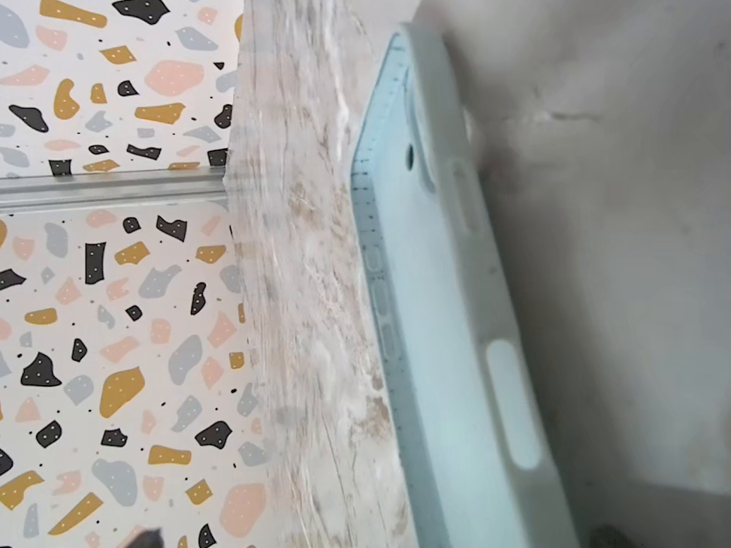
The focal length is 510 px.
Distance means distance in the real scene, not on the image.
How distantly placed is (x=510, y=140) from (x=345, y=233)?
125 mm

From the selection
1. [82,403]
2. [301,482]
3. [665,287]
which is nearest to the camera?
[665,287]

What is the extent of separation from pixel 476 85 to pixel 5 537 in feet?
2.314

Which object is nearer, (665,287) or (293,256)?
(665,287)

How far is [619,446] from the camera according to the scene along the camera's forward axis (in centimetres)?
9.2

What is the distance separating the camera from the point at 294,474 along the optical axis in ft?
1.397

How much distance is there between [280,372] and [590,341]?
0.361 metres

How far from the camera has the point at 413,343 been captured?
0.162 m

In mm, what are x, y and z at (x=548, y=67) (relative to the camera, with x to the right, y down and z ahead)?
(36, -38, 98)

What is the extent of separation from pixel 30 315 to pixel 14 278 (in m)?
0.048

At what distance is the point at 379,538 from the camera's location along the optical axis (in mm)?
235

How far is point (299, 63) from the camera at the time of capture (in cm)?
27.2

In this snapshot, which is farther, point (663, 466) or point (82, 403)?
point (82, 403)

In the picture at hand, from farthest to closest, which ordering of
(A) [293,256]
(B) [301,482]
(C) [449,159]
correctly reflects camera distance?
1. (B) [301,482]
2. (A) [293,256]
3. (C) [449,159]

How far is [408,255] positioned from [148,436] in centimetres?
59.4

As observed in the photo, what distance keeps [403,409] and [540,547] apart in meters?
0.080

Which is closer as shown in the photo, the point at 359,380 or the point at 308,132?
the point at 359,380

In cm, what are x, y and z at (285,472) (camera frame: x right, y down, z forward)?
(-7.3, 16.9, 46.7)

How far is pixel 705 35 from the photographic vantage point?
69 millimetres

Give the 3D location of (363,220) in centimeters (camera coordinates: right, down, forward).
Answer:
(-0.1, -1.8, 18.0)

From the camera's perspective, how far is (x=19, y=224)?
65.5cm

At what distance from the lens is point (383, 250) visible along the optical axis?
17.7 cm

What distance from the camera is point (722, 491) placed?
7.4 cm
